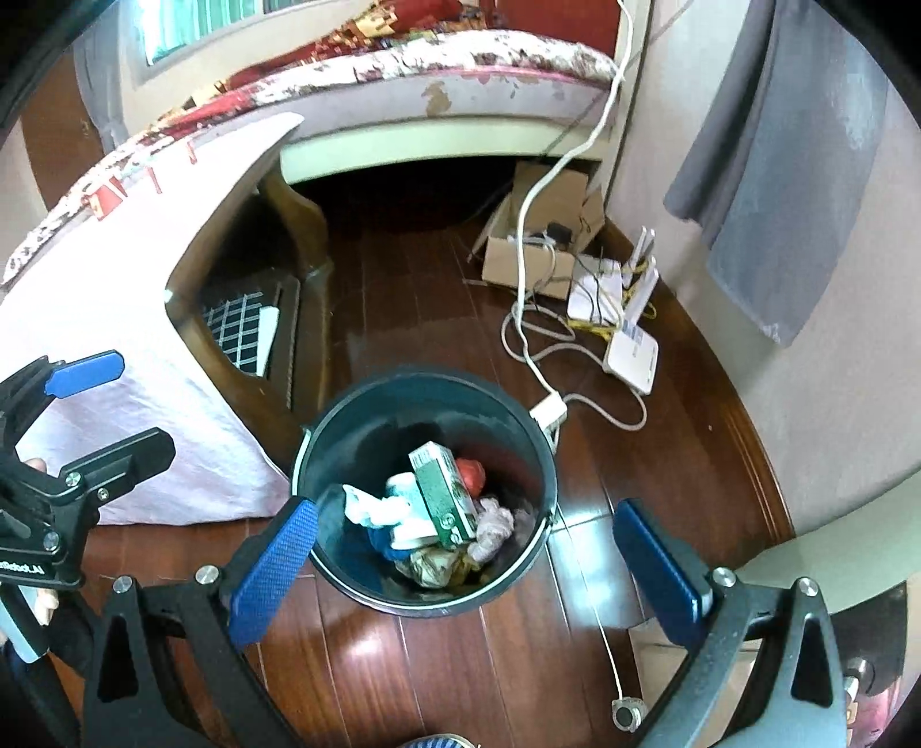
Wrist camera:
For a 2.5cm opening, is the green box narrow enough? no
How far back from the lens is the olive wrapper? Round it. roughly 41cm
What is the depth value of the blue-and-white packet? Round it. roughly 40cm
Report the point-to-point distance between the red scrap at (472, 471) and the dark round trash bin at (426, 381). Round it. roughly 16cm
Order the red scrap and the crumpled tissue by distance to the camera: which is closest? the crumpled tissue
